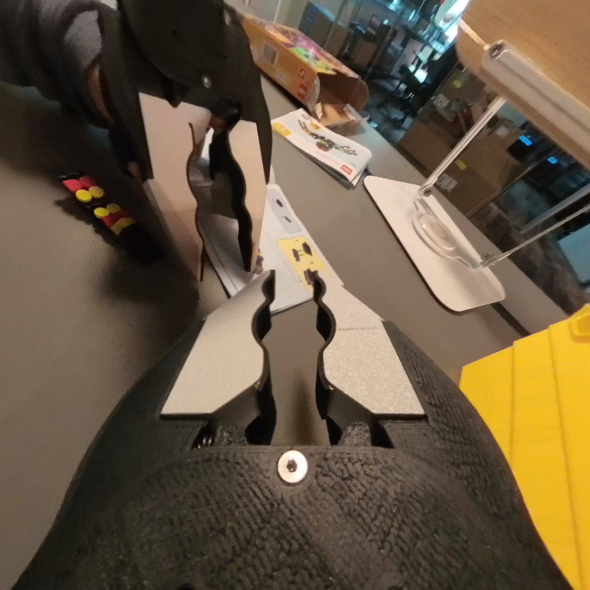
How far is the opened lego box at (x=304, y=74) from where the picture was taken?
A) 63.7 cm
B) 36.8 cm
B)
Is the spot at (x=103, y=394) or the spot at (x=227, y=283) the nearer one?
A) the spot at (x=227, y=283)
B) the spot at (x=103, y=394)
B)
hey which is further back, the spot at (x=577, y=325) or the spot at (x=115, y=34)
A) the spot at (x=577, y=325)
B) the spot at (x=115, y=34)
A)
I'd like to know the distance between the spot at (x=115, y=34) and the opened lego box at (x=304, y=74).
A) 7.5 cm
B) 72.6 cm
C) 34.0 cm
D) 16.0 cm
C)
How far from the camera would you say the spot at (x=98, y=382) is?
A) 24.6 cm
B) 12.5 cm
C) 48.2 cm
B)
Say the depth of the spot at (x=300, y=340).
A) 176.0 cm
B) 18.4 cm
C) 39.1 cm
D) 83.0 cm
B)
